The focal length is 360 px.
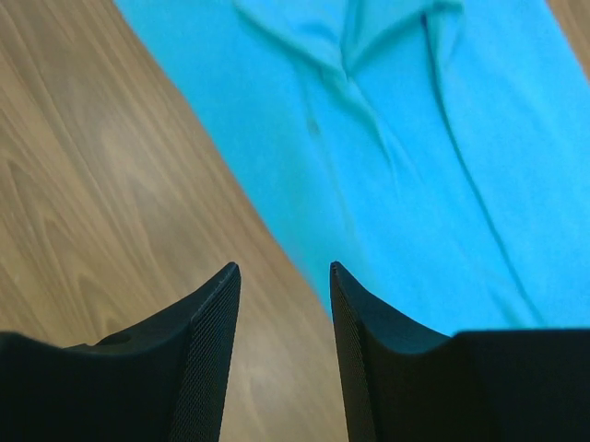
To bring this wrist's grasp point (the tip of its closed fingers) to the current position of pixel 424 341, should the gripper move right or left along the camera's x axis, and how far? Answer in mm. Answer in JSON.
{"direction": "right", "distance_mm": 31}

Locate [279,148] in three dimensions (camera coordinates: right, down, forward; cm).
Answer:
(-1.2, -4.8, 23.5)

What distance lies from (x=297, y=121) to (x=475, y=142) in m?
0.12

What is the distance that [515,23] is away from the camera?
229 mm

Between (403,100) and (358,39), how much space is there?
48 millimetres

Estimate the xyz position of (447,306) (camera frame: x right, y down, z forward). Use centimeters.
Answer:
(10.3, 5.7, 24.7)

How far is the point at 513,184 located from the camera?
23.9 cm

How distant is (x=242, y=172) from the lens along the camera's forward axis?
23.8 cm

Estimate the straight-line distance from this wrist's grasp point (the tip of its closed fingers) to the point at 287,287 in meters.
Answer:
0.10

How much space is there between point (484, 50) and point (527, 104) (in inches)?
1.80

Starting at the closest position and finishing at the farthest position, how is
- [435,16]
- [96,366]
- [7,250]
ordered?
[96,366] → [435,16] → [7,250]

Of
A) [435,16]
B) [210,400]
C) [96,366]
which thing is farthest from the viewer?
[435,16]

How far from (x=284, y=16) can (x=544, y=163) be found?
19.4 centimetres

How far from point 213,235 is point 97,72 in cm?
13.2

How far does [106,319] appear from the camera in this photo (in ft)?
0.82

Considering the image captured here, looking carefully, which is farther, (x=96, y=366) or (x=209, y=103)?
(x=209, y=103)

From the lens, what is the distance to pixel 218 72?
22.8 centimetres

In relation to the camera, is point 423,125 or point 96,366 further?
point 423,125

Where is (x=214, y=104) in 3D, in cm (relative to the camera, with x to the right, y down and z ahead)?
(-5.3, -7.6, 23.2)

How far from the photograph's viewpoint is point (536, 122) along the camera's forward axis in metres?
0.23

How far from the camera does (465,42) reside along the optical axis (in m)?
0.23

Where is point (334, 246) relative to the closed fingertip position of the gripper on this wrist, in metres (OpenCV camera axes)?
(0.031, -0.004, 0.093)

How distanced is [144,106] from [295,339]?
0.19 meters

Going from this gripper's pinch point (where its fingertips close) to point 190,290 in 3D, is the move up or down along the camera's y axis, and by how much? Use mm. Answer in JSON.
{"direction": "down", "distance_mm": 27}

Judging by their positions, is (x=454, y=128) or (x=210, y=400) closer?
(x=210, y=400)

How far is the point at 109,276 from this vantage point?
9.76 inches

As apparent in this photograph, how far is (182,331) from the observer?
0.264 ft
